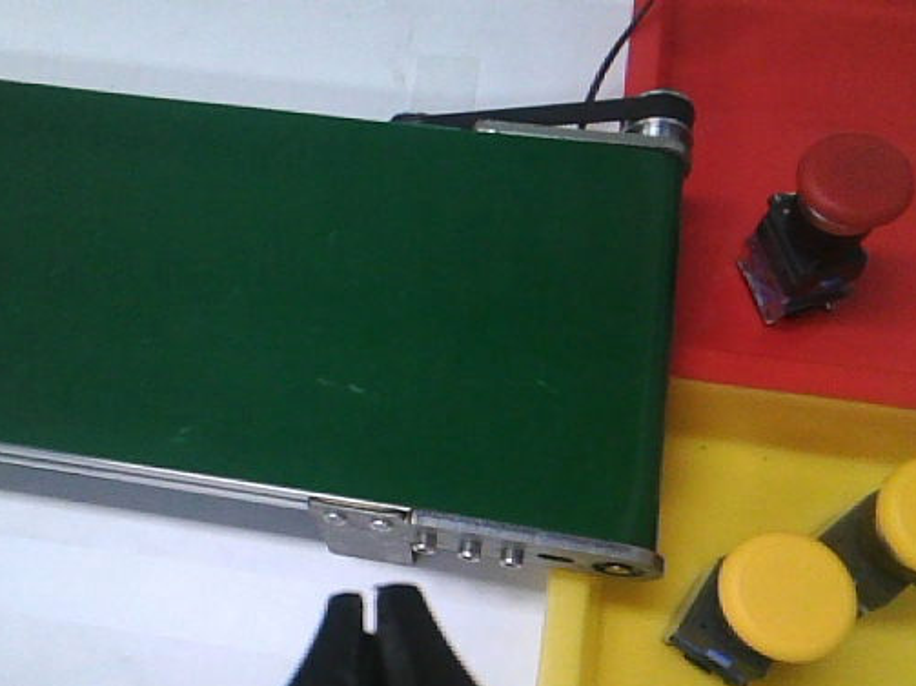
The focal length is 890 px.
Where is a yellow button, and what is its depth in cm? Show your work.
Pixel: (783, 586)
Edge pixels: (743, 639), (831, 551)
Size in pixels = sqrt((831 - 743)^2 + (639 - 551)^2) = 124 px
Actual size ≈ 3.7 cm
Depth = focal length * actual size / size in pixels = 890 * 3.7 / 124 = 26.6 cm
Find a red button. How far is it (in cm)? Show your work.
Pixel: (856, 186)
Edge pixels: (804, 201), (907, 160)
Size in pixels = sqrt((907 - 804)^2 + (201 - 160)^2) = 111 px
Actual size ≈ 3.8 cm
Depth = focal length * actual size / size in pixels = 890 * 3.8 / 111 = 30.5 cm
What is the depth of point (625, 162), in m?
0.327
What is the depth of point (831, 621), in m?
0.260
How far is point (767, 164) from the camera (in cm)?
40.1
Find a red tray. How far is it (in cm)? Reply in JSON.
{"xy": [780, 73], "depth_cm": 41.8}
